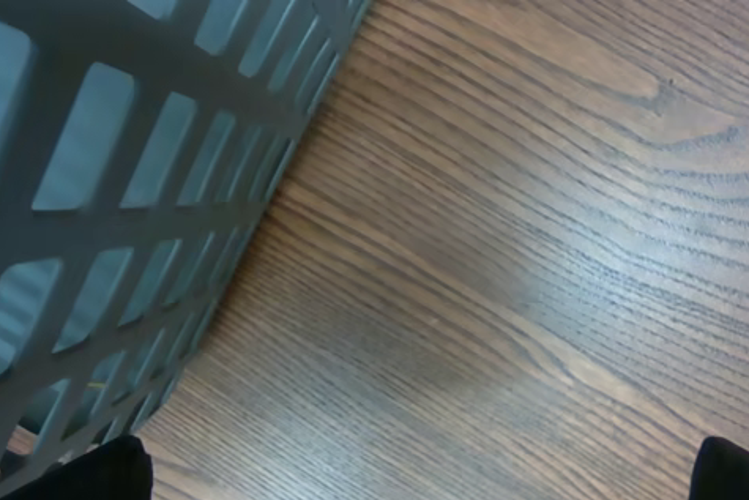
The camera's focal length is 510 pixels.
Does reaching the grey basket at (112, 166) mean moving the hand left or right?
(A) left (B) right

A

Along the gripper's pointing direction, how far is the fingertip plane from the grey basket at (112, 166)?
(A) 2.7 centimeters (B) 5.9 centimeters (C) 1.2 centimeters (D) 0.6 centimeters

A

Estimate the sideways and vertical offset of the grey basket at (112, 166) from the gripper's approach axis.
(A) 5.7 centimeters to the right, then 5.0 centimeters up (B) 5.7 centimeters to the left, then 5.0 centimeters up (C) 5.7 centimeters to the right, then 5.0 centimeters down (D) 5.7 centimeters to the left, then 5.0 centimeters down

B

